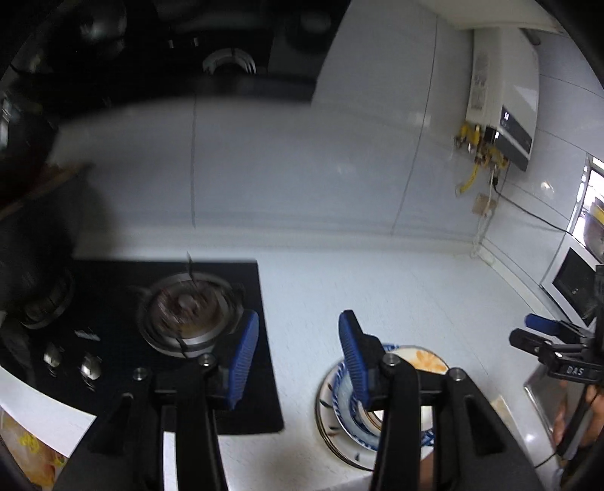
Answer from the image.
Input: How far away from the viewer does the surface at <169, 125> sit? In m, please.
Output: 0.413m
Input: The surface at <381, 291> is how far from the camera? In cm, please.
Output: 55.2cm
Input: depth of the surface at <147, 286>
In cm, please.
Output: 42.4cm
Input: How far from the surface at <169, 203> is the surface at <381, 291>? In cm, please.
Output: 58.5cm
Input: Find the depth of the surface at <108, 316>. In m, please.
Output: 0.329m
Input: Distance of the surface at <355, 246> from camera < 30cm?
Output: no
